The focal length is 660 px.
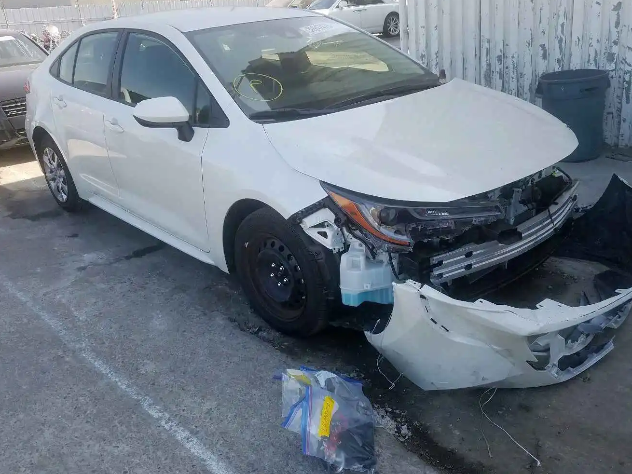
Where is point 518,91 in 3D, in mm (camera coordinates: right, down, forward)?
(2285, -1645, 7375)

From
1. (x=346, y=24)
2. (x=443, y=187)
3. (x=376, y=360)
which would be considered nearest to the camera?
(x=443, y=187)

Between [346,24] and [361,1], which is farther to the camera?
[361,1]

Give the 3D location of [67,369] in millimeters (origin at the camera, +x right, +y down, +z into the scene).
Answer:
(-1412, 751, 3758)

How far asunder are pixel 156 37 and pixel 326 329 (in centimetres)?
221

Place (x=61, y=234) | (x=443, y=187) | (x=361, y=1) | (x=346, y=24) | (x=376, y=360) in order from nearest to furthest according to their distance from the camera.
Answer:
1. (x=443, y=187)
2. (x=376, y=360)
3. (x=346, y=24)
4. (x=61, y=234)
5. (x=361, y=1)

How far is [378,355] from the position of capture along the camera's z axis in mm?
3672

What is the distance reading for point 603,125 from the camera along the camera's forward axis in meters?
6.72

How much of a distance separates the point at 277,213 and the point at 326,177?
15.6 inches

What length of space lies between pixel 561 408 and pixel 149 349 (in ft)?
7.57

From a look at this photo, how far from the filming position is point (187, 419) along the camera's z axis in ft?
10.7

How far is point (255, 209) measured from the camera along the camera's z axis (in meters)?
3.65

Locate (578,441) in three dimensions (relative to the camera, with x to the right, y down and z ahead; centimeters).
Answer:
(118, 92, 293)

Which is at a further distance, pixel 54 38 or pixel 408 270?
pixel 54 38

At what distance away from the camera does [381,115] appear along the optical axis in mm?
3750

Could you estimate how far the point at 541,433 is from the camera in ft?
9.83

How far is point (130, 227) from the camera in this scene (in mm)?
5881

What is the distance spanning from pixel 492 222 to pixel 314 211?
903 millimetres

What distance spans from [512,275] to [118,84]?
9.75 ft

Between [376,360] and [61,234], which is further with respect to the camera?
[61,234]

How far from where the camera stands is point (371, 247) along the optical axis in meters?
3.14

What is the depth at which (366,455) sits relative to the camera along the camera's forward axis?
287 centimetres

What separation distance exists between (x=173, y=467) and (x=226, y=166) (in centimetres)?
161
